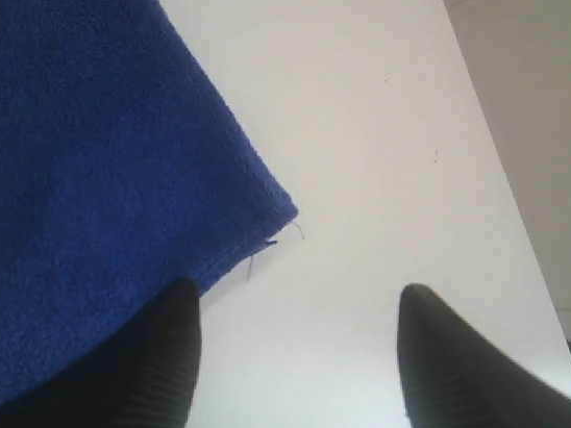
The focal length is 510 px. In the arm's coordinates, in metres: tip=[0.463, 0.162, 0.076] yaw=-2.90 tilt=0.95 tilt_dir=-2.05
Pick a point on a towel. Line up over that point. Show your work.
Towel: pixel (119, 182)
Going straight down, the gripper lands at: (151, 327)
Offset right in the image ≈ -0.018 m
Offset up in the image ≈ 0.044 m
Image right, in the arm's axes = (cos(yaw), sin(yaw)) = (cos(-2.90), sin(-2.90)) = (-0.971, -0.239)
Image up, in the arm's axes = (-sin(yaw), cos(yaw)) = (0.239, -0.971)
Move = offset right × image right + offset up × image up = -0.018 × (-0.971, -0.239) + 0.044 × (0.239, -0.971) = (0.028, -0.038) m
Target = tip + move = (0.463, 0.162) + (0.028, -0.038) = (0.491, 0.124) m
Distance to move = √(0.028² + (-0.038)²) = 0.047 m
Lined up to begin with (within 0.02 m)? 0.047 ≥ 0.02, so no
